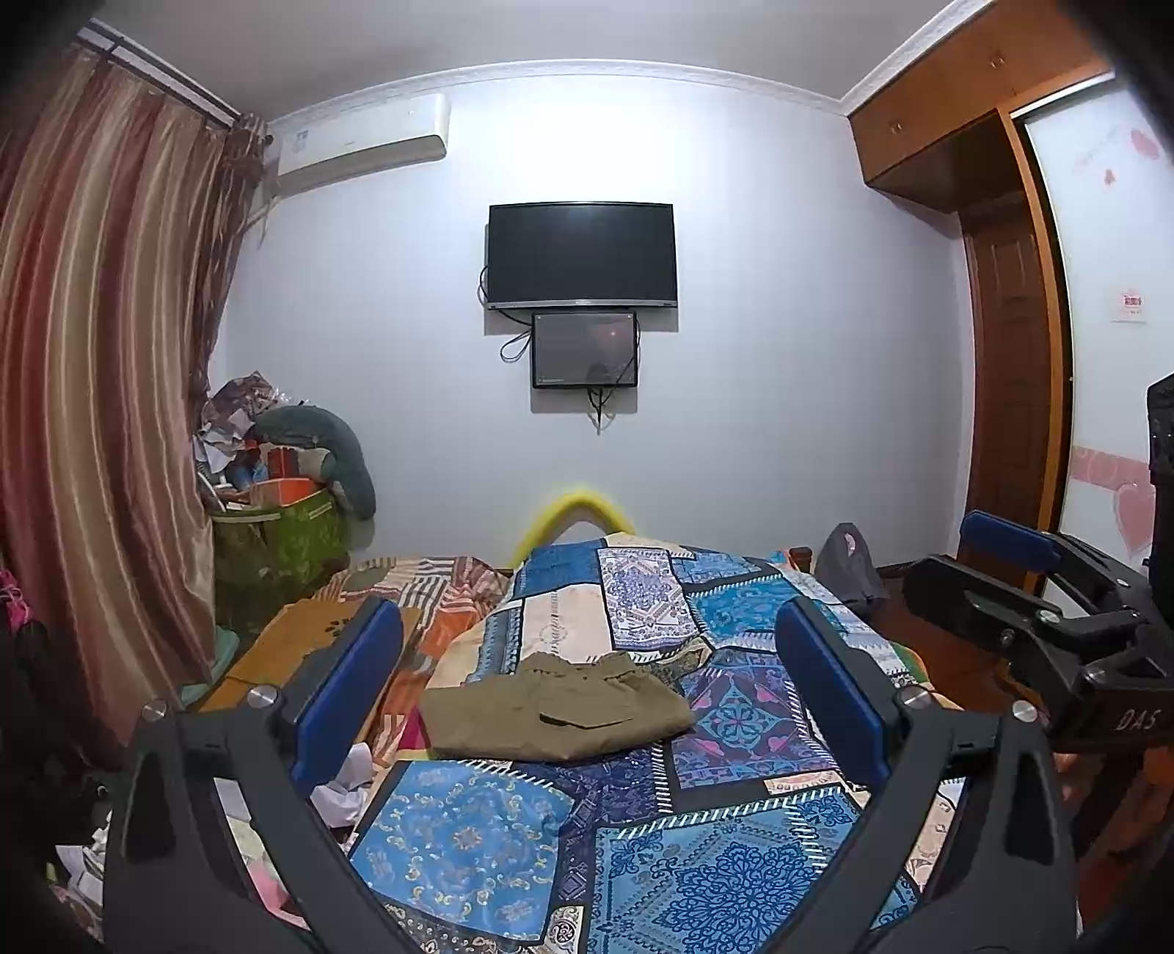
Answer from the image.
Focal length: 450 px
(1) Which has more distance from the camera: the smaller screen at pixel (584, 349) or the bed at pixel (470, 823)?
Solution: The smaller screen
(2) Which has more distance from the camera: the pants at pixel (558, 709) or the dark TV at pixel (580, 254)?
Solution: The dark TV
(3) width of the smaller screen at pixel (584, 349)?
Solution: ~16 inches
